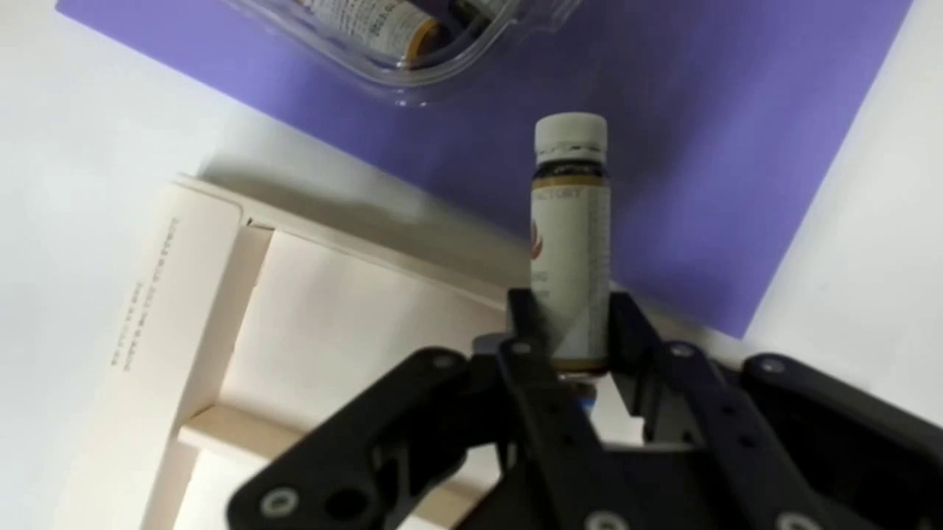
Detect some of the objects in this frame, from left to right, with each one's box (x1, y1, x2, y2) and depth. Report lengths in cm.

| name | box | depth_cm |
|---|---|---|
| white cardboard box | [54, 179, 509, 530] | 22.9 |
| purple paper sheet | [58, 0, 911, 337] | 21.7 |
| clear plastic container | [227, 0, 581, 105] | 21.2 |

